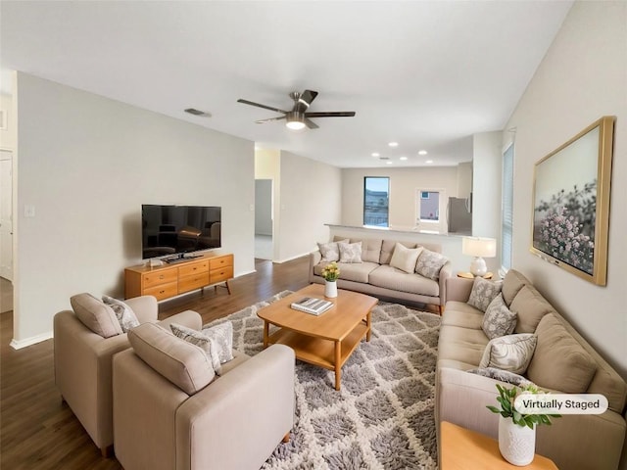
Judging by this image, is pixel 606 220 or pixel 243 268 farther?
pixel 243 268

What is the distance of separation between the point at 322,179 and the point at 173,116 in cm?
518

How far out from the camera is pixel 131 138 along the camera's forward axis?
3.72 m

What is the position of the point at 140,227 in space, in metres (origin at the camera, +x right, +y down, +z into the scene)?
(-2.32, -0.10, 3.93)

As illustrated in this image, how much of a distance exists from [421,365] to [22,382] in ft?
10.8

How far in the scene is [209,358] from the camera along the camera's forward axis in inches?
58.4

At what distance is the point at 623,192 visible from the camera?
1.27 meters

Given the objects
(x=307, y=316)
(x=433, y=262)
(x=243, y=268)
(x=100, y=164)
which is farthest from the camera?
(x=243, y=268)

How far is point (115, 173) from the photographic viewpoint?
11.7 feet

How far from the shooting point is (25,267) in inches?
114

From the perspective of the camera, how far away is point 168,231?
3943 millimetres

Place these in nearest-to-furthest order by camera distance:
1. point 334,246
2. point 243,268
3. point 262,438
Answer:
point 262,438 → point 334,246 → point 243,268

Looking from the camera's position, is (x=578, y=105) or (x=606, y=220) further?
(x=578, y=105)

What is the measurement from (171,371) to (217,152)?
14.1 feet

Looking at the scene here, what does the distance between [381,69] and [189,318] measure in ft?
8.70

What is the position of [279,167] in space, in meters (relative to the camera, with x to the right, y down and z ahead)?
(-0.77, -1.54, 6.70)

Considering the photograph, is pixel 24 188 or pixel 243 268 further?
pixel 243 268

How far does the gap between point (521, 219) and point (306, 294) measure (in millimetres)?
2406

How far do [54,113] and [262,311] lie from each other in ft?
9.76

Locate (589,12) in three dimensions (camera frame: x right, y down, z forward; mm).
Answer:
(1507, -1218, 1598)

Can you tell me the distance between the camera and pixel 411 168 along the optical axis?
9367 millimetres

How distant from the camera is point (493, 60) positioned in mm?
2424

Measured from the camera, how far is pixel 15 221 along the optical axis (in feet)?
9.29
